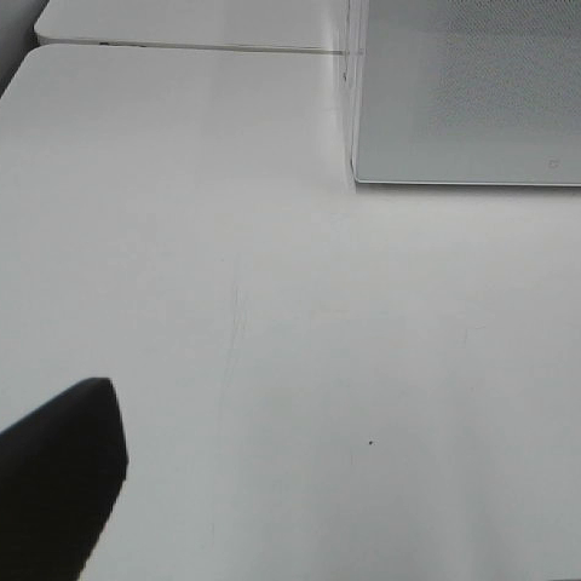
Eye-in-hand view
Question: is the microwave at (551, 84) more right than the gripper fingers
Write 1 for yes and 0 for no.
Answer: 1

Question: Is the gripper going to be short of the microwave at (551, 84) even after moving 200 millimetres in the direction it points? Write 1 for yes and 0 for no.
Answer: 1

